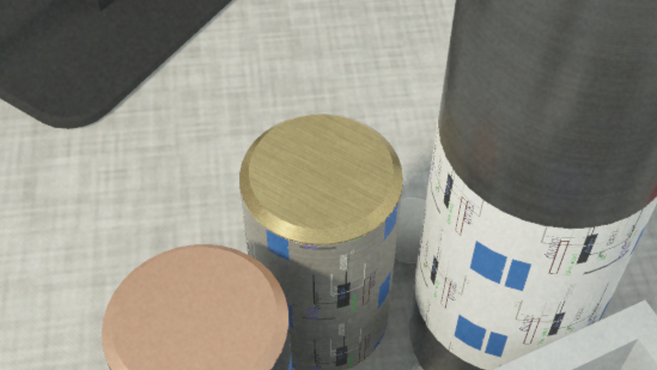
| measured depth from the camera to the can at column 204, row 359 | 0.325 m. |
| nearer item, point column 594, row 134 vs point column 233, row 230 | Point column 594, row 134. |
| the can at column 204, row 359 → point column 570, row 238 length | 0.134 m. |
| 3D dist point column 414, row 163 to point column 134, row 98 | 0.171 m. |
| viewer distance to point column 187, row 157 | 0.533 m. |
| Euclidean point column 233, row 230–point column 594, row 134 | 0.264 m. |
